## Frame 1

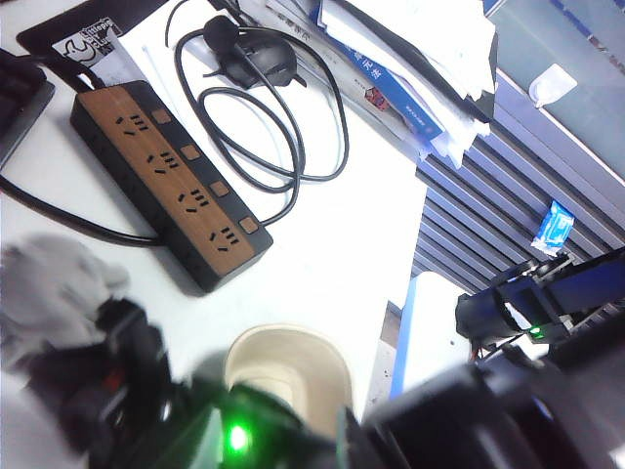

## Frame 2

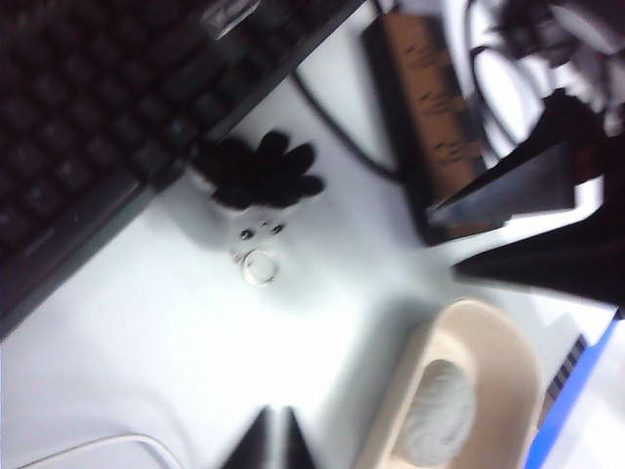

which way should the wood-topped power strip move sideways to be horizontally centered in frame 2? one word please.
Left.
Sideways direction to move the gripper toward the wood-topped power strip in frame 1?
Left.
